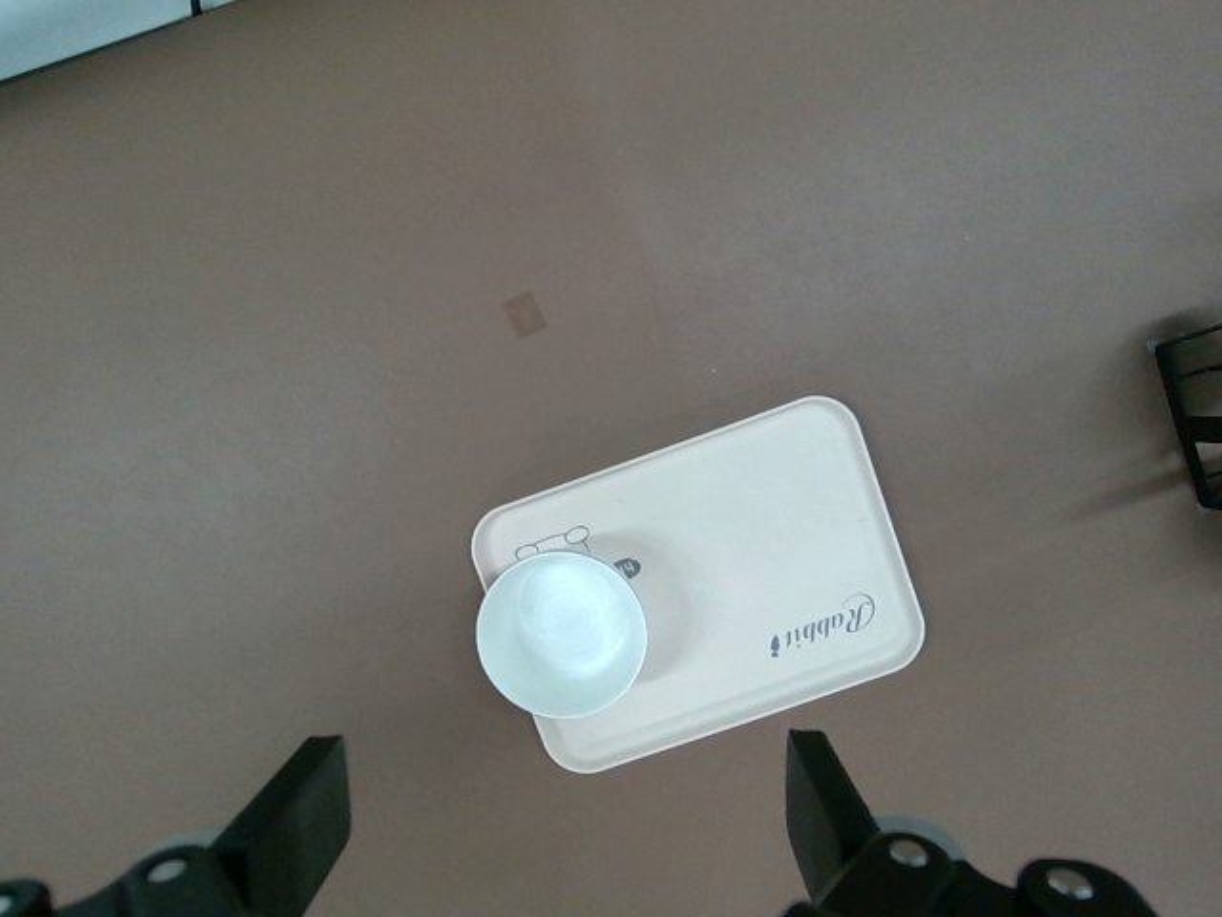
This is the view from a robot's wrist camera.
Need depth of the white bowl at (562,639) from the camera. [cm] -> It's 55.4 centimeters away.
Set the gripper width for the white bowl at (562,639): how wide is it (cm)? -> 11.8 centimeters
